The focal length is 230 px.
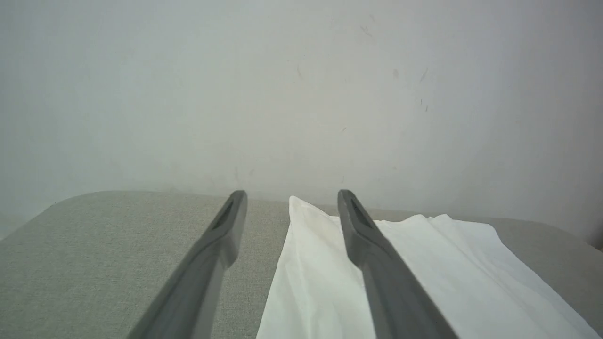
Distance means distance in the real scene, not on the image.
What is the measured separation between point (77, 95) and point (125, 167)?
0.179 meters

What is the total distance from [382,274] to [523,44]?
742 mm

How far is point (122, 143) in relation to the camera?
0.531m

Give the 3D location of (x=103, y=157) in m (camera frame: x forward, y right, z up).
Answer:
(0.539, -0.471, 0.056)

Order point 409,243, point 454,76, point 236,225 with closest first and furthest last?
point 236,225
point 409,243
point 454,76

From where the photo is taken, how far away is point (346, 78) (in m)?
0.514

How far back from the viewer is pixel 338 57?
495mm

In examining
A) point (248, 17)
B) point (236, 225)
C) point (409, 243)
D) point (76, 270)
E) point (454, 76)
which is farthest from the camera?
point (454, 76)

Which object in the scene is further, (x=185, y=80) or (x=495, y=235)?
(x=185, y=80)

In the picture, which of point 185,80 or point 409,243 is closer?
point 409,243

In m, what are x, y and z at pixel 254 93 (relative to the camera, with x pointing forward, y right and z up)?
(0.513, -0.102, 0.192)

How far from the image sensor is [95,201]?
0.389 metres

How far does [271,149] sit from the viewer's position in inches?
22.38

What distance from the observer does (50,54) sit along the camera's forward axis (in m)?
0.437

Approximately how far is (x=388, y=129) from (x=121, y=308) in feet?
1.923

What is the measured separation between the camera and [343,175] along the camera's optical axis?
61.3 centimetres

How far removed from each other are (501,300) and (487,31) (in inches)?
21.69

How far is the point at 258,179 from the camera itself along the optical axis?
598mm

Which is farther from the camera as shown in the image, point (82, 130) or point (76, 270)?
point (82, 130)

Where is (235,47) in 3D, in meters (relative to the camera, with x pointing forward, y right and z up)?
(0.470, -0.133, 0.273)

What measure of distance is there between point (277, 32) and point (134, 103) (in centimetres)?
34.4

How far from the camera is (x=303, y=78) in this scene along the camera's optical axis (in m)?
0.507

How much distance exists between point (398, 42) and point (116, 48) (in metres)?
0.584
